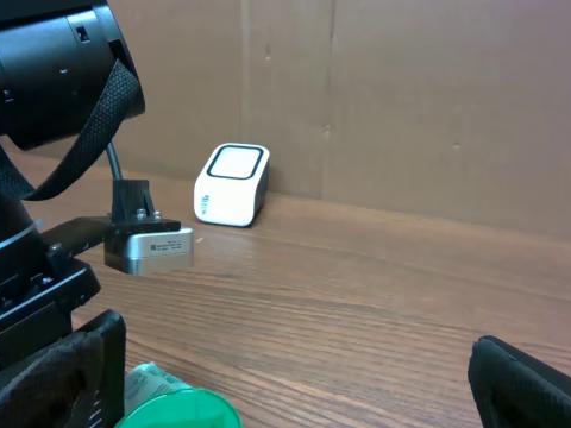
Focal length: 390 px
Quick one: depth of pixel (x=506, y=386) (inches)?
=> 3 inches
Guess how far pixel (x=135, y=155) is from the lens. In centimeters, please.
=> 77 centimeters
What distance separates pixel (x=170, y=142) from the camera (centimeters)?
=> 73 centimeters
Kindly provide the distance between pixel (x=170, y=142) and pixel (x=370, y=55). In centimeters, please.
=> 39 centimeters
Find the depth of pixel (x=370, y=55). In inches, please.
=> 22 inches
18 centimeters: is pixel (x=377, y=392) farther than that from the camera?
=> Yes
